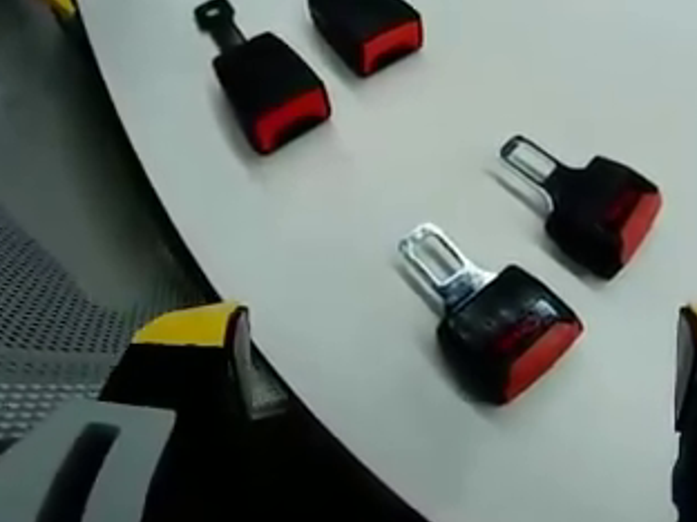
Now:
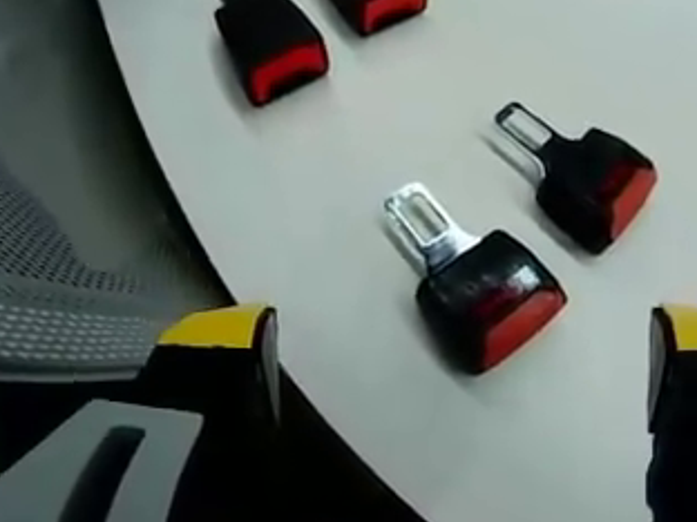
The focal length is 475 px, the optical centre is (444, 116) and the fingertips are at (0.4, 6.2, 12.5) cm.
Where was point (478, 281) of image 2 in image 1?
[496, 316]
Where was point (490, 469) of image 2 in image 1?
[516, 490]
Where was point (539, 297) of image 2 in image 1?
[556, 328]
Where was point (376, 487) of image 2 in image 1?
[392, 503]
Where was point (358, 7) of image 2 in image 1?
[356, 48]
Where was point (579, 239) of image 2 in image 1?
[590, 266]
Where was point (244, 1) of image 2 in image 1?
[241, 48]
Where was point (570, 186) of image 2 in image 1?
[579, 215]
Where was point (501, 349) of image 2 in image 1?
[523, 380]
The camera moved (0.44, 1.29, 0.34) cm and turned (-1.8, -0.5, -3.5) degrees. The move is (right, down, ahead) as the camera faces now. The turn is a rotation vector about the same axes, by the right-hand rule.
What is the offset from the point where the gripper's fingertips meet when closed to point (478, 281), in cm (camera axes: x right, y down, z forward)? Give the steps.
Match in image 1: (496, 316)
Lens distortion: too large to triangulate
Estimated depth ≈ 19.1 cm
Right of the camera ≈ 1.4 cm
Down from the camera ≈ 6.9 cm
Offset = (right, down, depth) − fingertips = (1.4, 6.9, 19.1) − (0.4, 6.2, 12.5) = (1.0, 0.7, 6.6) cm
Between the fingers? no
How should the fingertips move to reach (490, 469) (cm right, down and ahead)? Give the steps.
Match in image 1: (516, 490)
Lens distortion: too large to triangulate
Estimated depth ≈ 15.9 cm
Right of the camera ≈ 1.9 cm
Down from the camera ≈ 15.0 cm
Offset = (right, down, depth) − fingertips = (1.9, 15.0, 15.9) − (0.4, 6.2, 12.5) = (1.5, 8.8, 3.4) cm
Between the fingers? no
